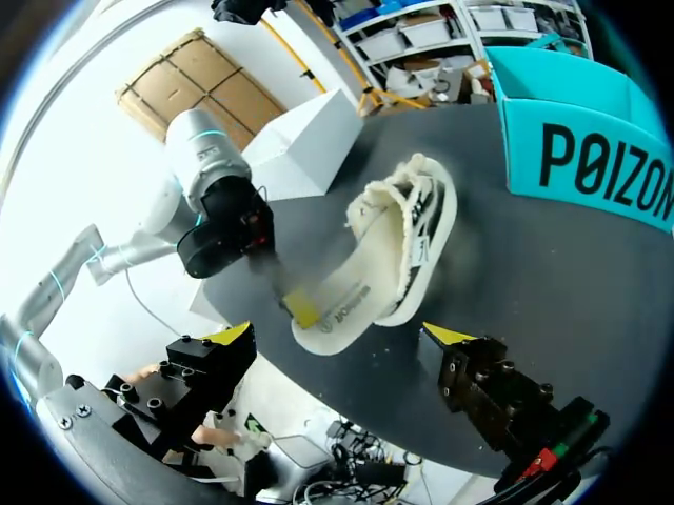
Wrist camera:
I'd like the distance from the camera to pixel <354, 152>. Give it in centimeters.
53.6
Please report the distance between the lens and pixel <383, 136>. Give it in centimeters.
50.5
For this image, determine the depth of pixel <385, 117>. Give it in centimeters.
55.3
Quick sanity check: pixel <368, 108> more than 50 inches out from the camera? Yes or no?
Yes
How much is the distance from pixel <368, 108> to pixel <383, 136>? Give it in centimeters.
190.9
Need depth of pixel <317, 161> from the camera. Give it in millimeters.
472
